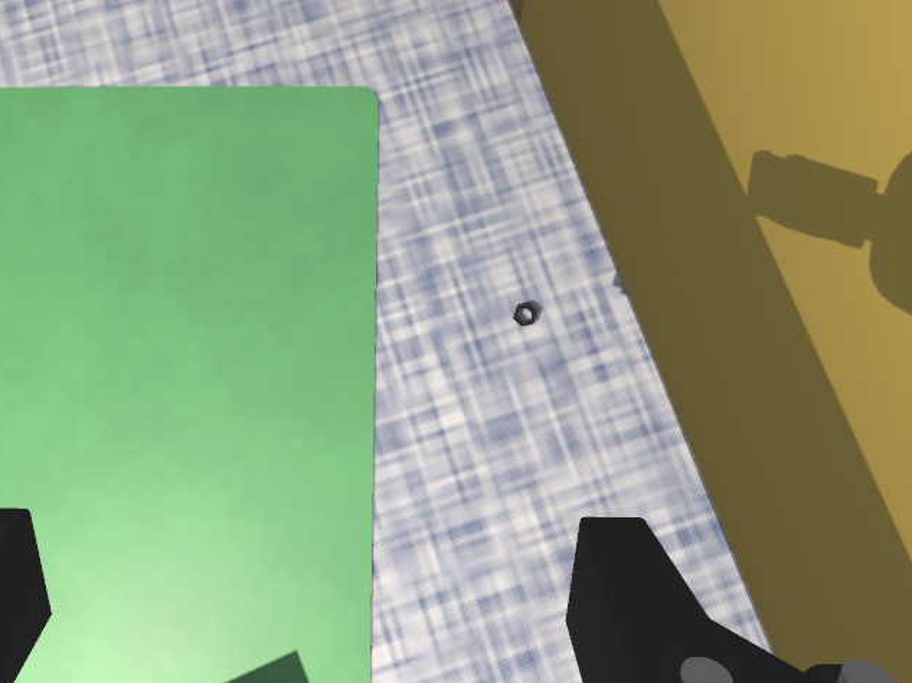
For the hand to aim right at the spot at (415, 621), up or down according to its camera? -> down
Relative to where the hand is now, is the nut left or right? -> right
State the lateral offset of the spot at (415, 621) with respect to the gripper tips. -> right by 21 mm
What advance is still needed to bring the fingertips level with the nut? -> 248 mm
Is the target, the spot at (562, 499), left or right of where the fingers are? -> right
